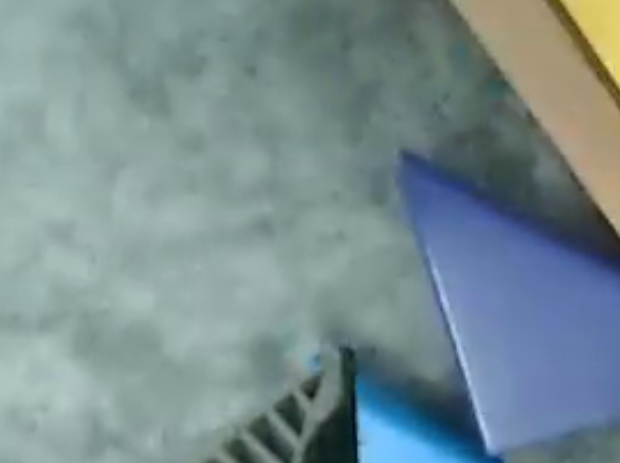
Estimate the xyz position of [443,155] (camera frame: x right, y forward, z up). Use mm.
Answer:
(19, 148, 11)

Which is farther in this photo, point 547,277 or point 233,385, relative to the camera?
point 233,385

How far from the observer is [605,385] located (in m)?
0.14

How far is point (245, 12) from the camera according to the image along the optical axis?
14.7 cm

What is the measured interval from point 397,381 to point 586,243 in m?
0.04

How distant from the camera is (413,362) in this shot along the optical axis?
6.23 inches

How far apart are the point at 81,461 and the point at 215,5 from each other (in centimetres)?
7.5

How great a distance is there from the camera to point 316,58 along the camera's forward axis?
14.7 cm

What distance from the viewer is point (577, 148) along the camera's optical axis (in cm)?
13.6

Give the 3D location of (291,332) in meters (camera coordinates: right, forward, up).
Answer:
(-0.003, 0.160, -0.015)

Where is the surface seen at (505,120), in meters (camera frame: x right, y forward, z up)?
(0.028, 0.146, 0.016)

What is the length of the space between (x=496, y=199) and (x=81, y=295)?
6.4 cm

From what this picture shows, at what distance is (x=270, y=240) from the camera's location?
0.512 feet

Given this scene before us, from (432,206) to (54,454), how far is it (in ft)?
0.25

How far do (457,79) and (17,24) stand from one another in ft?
0.20

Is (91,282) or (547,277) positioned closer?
(547,277)

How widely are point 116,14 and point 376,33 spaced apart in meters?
0.04

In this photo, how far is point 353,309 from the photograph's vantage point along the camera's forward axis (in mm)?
157

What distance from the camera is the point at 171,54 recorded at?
0.15 m

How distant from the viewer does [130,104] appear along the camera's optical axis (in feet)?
0.50
